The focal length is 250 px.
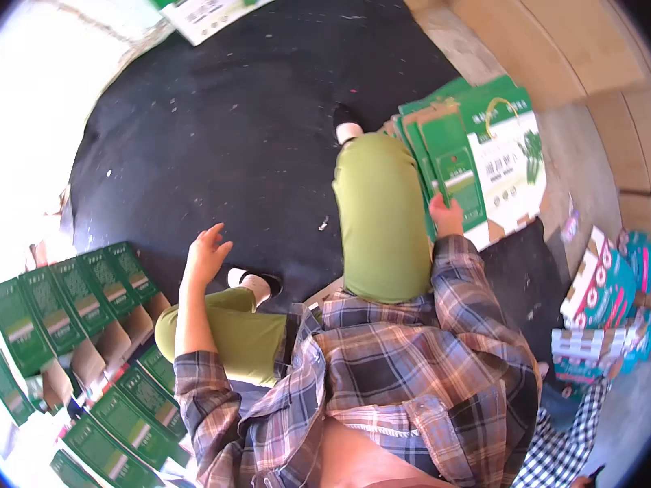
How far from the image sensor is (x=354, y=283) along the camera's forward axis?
44.2cm

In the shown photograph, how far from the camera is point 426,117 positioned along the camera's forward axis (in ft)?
1.775

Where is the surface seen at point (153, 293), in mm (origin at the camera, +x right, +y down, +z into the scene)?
(-662, 194, 784)

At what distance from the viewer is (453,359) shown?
20.0 cm

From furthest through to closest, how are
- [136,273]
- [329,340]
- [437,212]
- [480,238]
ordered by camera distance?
[136,273] > [480,238] > [437,212] > [329,340]

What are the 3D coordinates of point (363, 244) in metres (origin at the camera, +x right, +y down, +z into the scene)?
(0.057, 0.000, 0.375)

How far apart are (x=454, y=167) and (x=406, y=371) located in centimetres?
57.1

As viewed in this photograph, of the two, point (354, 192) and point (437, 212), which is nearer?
point (354, 192)

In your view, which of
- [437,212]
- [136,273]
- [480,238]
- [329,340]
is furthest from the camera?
[136,273]

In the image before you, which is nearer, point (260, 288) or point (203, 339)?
point (203, 339)

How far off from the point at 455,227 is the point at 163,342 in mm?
637

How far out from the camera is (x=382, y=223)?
0.347 meters

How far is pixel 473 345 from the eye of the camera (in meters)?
0.209

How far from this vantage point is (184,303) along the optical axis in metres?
0.363

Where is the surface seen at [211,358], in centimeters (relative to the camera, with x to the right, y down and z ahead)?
(-18.4, 18.8, 34.5)

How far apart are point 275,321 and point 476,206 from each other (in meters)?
0.629

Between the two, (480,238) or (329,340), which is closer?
(329,340)

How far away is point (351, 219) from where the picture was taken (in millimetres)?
363

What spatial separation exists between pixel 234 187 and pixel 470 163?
28.15 inches

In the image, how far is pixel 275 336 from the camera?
1.528 ft

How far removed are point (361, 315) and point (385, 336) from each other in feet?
0.341

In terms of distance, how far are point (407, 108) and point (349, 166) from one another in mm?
396

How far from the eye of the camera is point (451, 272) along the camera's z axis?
0.358 metres
